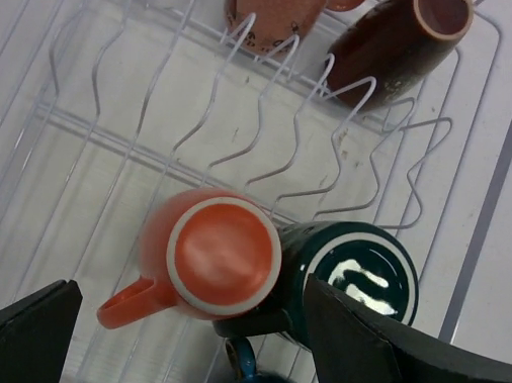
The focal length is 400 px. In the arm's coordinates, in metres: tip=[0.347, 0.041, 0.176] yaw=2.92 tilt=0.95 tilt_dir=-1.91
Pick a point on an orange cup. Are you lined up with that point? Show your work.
Orange cup: pixel (209, 247)
Going straight down, the gripper lands at: (177, 300)
Offset right in the image ≈ 0.015 m
Offset up in the image ≈ 0.025 m
Image right, in the arm's axes = (cos(yaw), sin(yaw)) = (cos(2.92), sin(2.92)) = (-0.976, 0.220)
Image up, in the arm's axes = (-sin(yaw), cos(yaw)) = (-0.220, -0.976)
Move = offset right · image right + offset up · image up = 0.015 · (-0.976, 0.220) + 0.025 · (-0.220, -0.976) = (-0.020, -0.021) m
New position = tip + move = (0.347, 0.041) + (-0.020, -0.021) = (0.327, 0.020) m
Distance to move = √((-0.020)² + (-0.021)²) = 0.029 m
Lined up (within 0.02 m)? 0.029 ≥ 0.02, so no
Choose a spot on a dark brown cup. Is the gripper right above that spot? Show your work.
Dark brown cup: pixel (399, 42)
Going straight down, the gripper lands at: (177, 300)
Offset right in the image ≈ 0.140 m
Offset up in the image ≈ 0.158 m
Image right, in the arm's axes = (cos(yaw), sin(yaw)) = (cos(2.92), sin(2.92)) = (-0.976, 0.220)
Image up, in the arm's axes = (-sin(yaw), cos(yaw)) = (-0.220, -0.976)
Move = offset right · image right + offset up · image up = 0.140 · (-0.976, 0.220) + 0.158 · (-0.220, -0.976) = (-0.171, -0.123) m
New position = tip + move = (0.347, 0.041) + (-0.171, -0.123) = (0.176, -0.082) m
Distance to move = √((-0.171)² + (-0.123)²) = 0.211 m
Lined up (within 0.02 m)? 0.211 ≥ 0.02, so no
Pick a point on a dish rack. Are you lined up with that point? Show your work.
Dish rack: pixel (111, 103)
Going straight down, the gripper lands at: (177, 300)
Offset right in the image ≈ -0.042 m
Offset up in the image ≈ 0.146 m
Image right, in the arm's axes = (cos(yaw), sin(yaw)) = (cos(2.92), sin(2.92)) = (-0.976, 0.220)
Image up, in the arm's axes = (-sin(yaw), cos(yaw)) = (-0.220, -0.976)
Move = offset right · image right + offset up · image up = -0.042 · (-0.976, 0.220) + 0.146 · (-0.220, -0.976) = (0.009, -0.152) m
New position = tip + move = (0.347, 0.041) + (0.009, -0.152) = (0.356, -0.111) m
Distance to move = √(0.009² + (-0.152)²) = 0.152 m
Lined up (within 0.02 m)? 0.152 ≥ 0.02, so no
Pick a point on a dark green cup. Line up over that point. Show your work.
Dark green cup: pixel (358, 258)
Going straight down, the gripper lands at: (177, 300)
Offset right in the image ≈ 0.102 m
Offset up in the image ≈ 0.022 m
Image right, in the arm's axes = (cos(yaw), sin(yaw)) = (cos(2.92), sin(2.92)) = (-0.976, 0.220)
Image up, in the arm's axes = (-sin(yaw), cos(yaw)) = (-0.220, -0.976)
Move = offset right · image right + offset up · image up = 0.102 · (-0.976, 0.220) + 0.022 · (-0.220, -0.976) = (-0.104, 0.001) m
New position = tip + move = (0.347, 0.041) + (-0.104, 0.001) = (0.243, 0.042) m
Distance to move = √((-0.104)² + 0.001²) = 0.104 m
Already lined up (within 0.02 m)? 0.104 ≥ 0.02, so no
